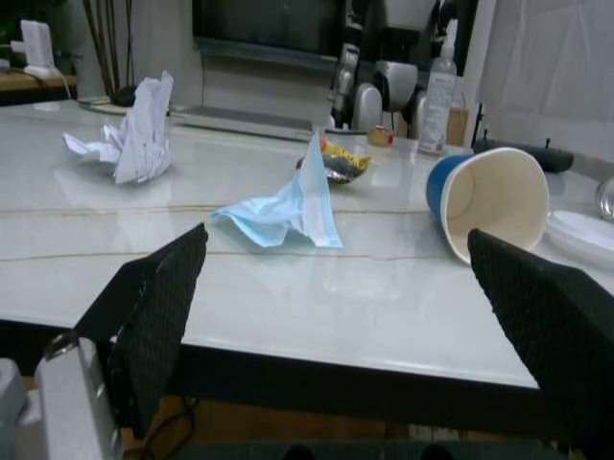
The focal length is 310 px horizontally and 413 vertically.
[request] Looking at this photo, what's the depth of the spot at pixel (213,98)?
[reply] 249.3 centimetres
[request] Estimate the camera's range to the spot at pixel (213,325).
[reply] 18.4 centimetres
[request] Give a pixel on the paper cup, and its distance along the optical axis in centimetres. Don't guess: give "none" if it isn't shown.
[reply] (484,201), 29.1 centimetres
